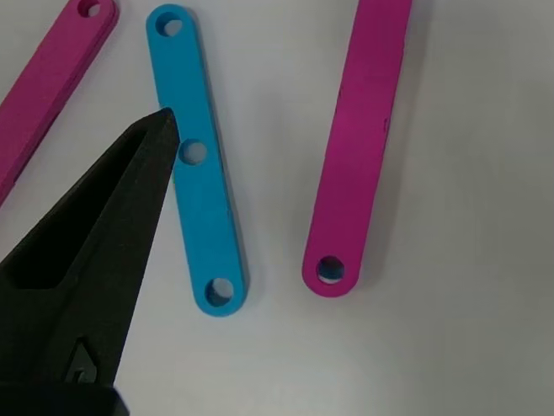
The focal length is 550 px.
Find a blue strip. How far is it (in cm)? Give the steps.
Position in the image: (207, 221)
Opposite edges: (169, 4), (224, 315)
Apparent size = sqrt((224 - 169)^2 + (315 - 4)^2) = 316 px
True size: about 11.6 cm
Depth = focal length * true size / apparent size = 550 * 11.6 / 316 = 20.2 cm
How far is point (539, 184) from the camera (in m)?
0.197
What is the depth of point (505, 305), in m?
0.190
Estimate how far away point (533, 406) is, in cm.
18.4
